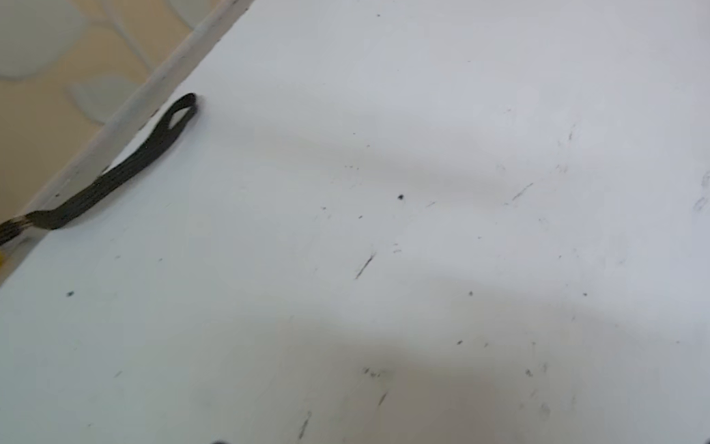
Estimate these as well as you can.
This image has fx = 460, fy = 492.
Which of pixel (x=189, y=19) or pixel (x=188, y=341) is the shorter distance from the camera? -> Pixel (x=188, y=341)
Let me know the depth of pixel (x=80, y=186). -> 11.9in
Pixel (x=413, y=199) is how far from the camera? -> 9.1in
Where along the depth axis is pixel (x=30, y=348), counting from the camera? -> 9.1in
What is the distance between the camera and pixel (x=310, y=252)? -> 9.0in
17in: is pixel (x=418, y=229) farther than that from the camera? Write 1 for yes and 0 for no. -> 0
